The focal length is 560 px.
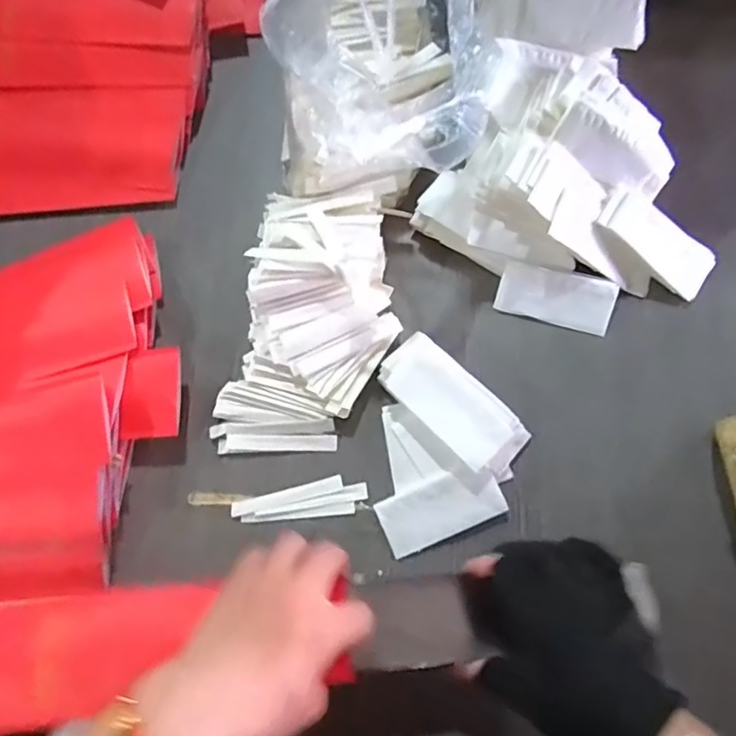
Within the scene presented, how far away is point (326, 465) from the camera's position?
46.2 centimetres

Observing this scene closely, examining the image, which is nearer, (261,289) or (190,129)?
(261,289)

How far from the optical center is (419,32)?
0.538 metres

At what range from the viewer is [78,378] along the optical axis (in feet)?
1.481

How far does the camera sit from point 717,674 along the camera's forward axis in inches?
16.64

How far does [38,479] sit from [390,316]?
314 mm

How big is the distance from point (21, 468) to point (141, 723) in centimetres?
26.5

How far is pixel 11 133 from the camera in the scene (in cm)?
57.9

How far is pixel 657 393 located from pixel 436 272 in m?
0.211

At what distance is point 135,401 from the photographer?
0.461 metres

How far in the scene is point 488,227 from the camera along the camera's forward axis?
0.465 m

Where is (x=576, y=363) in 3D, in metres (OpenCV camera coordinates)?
(0.177, -0.004, 0.474)

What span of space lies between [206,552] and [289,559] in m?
0.142

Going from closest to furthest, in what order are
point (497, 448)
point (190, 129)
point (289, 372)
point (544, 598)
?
1. point (544, 598)
2. point (497, 448)
3. point (289, 372)
4. point (190, 129)

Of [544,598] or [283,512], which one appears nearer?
[544,598]

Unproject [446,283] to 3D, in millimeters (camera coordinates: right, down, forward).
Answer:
(71, -76, 503)

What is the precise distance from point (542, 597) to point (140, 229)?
1.546 feet

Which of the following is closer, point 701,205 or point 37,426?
point 37,426

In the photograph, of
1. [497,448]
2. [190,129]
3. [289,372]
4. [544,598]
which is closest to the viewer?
[544,598]

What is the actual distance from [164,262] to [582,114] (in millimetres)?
387

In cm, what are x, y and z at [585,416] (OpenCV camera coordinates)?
(18.0, 4.0, 46.3)

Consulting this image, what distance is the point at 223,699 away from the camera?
0.895 feet

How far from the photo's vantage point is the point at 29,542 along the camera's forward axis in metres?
0.449
